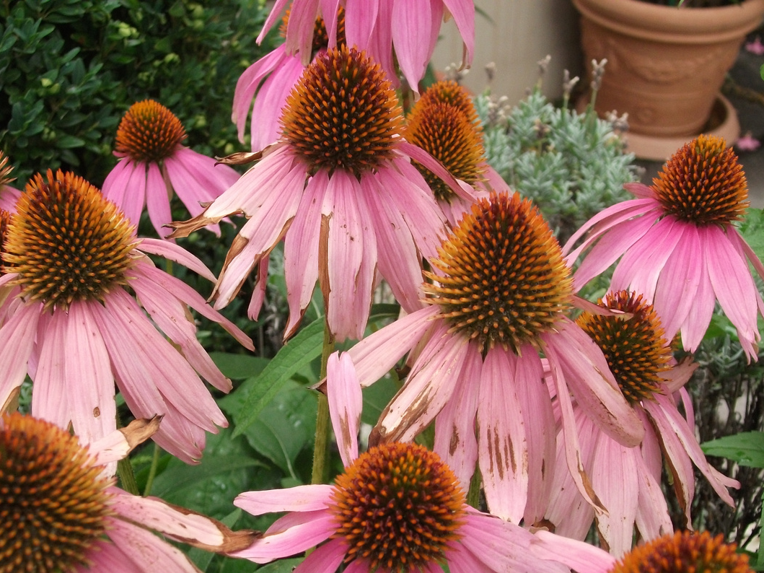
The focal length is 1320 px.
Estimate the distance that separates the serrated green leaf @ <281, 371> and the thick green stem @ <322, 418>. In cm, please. 3.0 cm
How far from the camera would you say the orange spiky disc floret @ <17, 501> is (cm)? 24.8 cm
